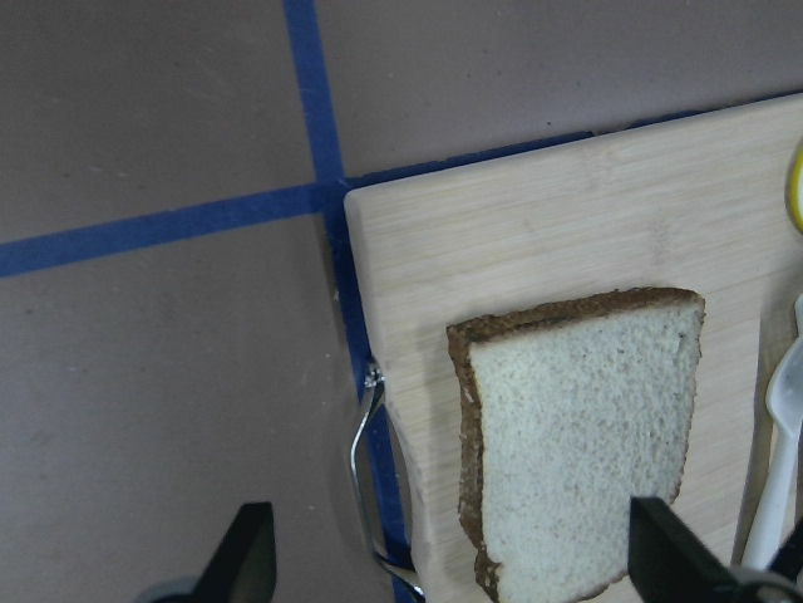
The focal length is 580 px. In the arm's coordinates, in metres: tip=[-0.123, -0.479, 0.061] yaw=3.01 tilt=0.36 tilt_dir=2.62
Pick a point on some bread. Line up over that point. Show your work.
Bread: pixel (579, 388)
Where the gripper would land: (379, 417)
Error right in the picture ≈ 0.075 m
Error up in the picture ≈ 0.007 m
Picture right, in the arm's axes = (cos(yaw), sin(yaw)) = (cos(3.01), sin(3.01)) = (-0.991, 0.131)
Picture up, in the arm's axes = (-sin(yaw), cos(yaw)) = (-0.131, -0.991)
Move = error right × picture right + error up × picture up = 0.075 × (-0.991, 0.131) + 0.007 × (-0.131, -0.991) = (-0.075, 0.003) m
New position = tip + move = (-0.123, -0.479) + (-0.075, 0.003) = (-0.198, -0.476) m
Distance to move = √((-0.075)² + 0.003²) = 0.075 m
Already lined up (within 0.02 m)? 0.075 ≥ 0.02, so no
